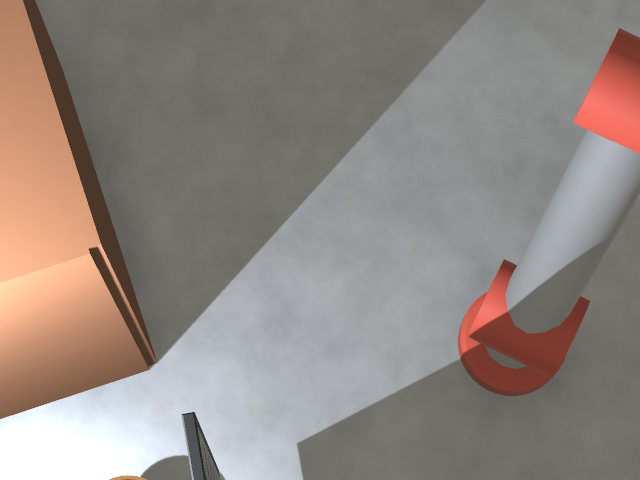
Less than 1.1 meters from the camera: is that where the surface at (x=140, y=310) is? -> no
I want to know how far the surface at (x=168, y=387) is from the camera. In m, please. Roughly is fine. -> It's about 1.7 meters away.
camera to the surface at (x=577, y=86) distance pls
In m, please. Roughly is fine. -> The surface at (x=577, y=86) sits about 1.7 meters away.
